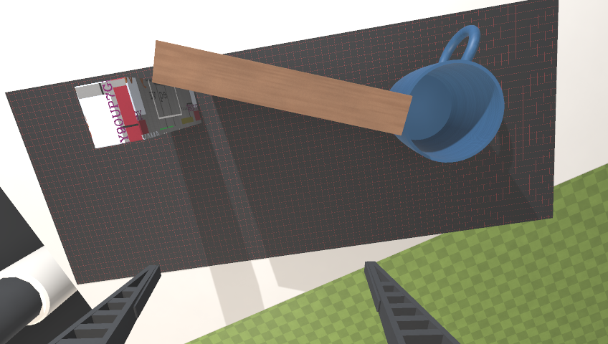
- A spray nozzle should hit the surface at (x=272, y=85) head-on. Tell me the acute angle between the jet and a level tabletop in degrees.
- 90°
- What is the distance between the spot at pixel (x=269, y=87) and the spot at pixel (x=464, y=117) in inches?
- 9.3 inches
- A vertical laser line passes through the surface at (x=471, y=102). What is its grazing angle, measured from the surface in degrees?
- 3°
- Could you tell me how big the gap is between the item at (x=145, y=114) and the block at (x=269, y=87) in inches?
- 0.7 inches
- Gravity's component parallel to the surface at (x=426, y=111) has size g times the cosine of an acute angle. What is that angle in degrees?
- 90°
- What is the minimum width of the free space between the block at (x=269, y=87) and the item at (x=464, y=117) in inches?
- 0.3 inches
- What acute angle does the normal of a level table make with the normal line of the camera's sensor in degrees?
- 14°
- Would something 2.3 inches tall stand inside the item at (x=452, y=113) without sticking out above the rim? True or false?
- True
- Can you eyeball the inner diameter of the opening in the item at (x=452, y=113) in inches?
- 3.5 inches
